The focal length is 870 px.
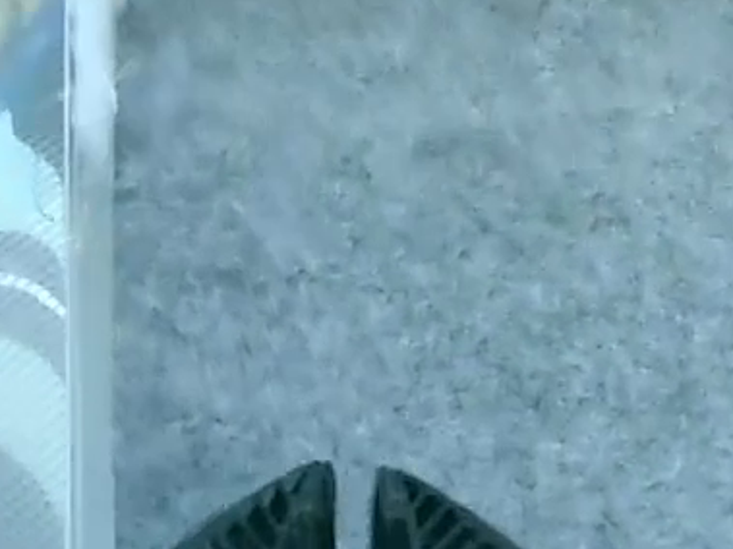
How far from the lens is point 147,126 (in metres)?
0.194

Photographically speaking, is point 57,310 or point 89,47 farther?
point 89,47

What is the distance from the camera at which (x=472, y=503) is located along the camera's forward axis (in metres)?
0.164

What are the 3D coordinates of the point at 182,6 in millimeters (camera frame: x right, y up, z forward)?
(-43, 62, 210)

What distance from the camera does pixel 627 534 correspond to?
16.3 centimetres

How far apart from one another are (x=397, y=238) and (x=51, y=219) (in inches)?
2.80

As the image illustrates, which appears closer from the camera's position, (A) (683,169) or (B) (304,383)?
(B) (304,383)

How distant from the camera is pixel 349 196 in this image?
0.626 ft

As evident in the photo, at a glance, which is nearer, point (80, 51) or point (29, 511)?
point (29, 511)

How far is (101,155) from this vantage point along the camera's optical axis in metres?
0.190

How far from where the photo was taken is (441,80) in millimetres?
206

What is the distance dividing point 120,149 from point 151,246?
0.025 meters

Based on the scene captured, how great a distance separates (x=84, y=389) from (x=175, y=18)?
0.299 feet

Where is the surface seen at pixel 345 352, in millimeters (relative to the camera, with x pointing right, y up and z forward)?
(-4, -16, 175)

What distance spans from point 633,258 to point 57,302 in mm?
121

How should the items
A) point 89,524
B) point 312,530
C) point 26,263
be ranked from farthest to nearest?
point 26,263
point 89,524
point 312,530

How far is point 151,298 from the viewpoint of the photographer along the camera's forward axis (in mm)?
177

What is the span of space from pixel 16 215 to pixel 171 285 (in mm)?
35

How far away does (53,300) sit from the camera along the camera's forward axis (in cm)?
17.5

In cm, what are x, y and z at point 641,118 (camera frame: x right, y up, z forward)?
(6.5, 3.7, 20.6)

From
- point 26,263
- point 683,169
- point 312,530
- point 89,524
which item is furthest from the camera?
point 683,169

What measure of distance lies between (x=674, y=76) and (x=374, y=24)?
0.074 m

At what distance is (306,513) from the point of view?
0.371 ft
